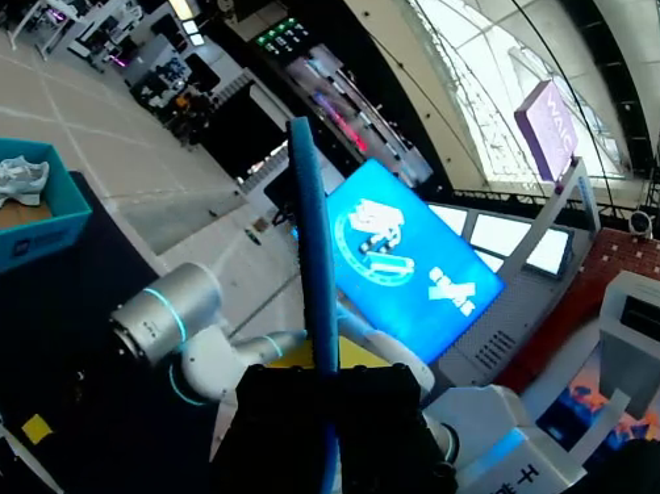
What's the distance to the spot at pixel x=455, y=389 from the camera position, in m? Digits only. -> 0.50
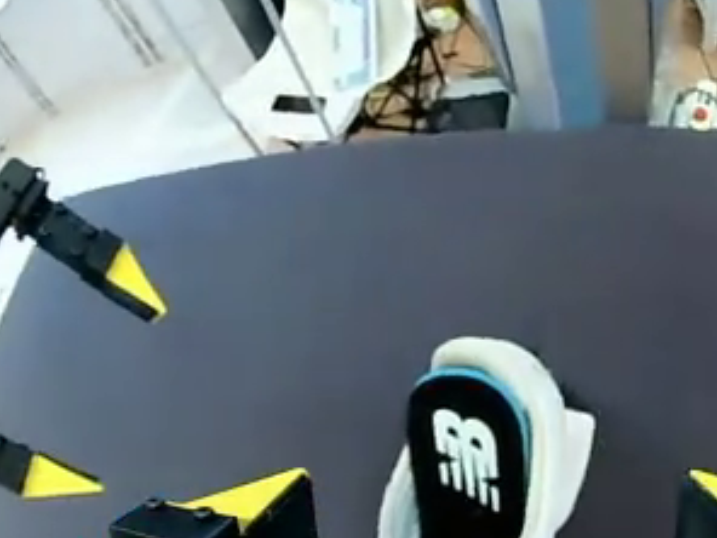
What's the distance to the spot at pixel x=674, y=192 from the camera position, in m? Digits only. -> 0.35
